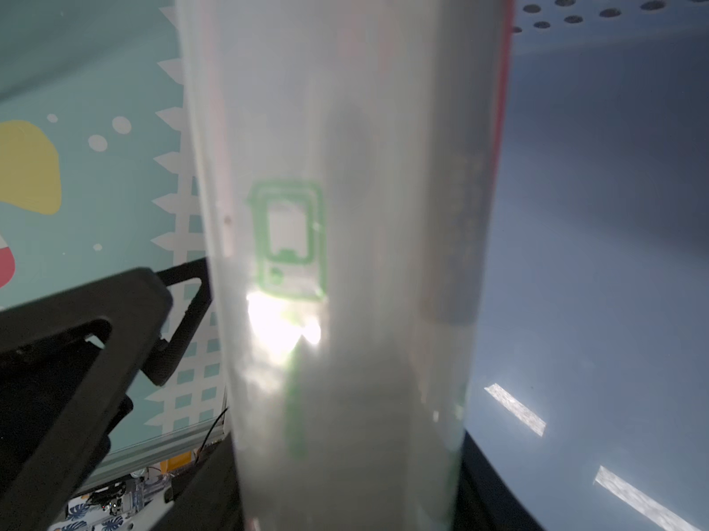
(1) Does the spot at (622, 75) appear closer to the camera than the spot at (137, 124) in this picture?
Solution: yes
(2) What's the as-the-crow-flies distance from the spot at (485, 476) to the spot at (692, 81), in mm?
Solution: 181
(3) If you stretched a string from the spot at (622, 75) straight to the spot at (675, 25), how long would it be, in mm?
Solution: 22
